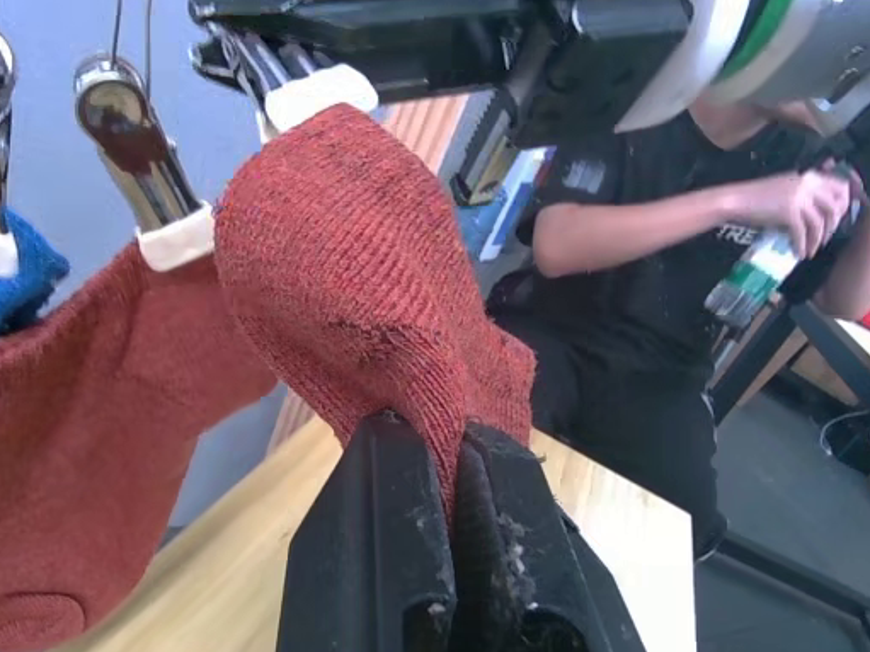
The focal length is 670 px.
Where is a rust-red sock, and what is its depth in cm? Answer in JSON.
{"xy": [344, 269], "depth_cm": 8.8}
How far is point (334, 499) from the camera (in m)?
0.073
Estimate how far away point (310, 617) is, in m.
0.061
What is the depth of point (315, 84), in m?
0.128
